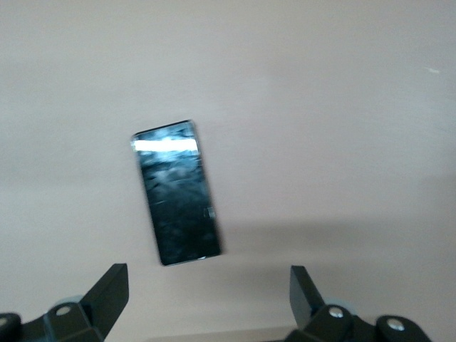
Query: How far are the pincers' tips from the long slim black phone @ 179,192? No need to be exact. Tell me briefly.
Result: Close to 17 centimetres.
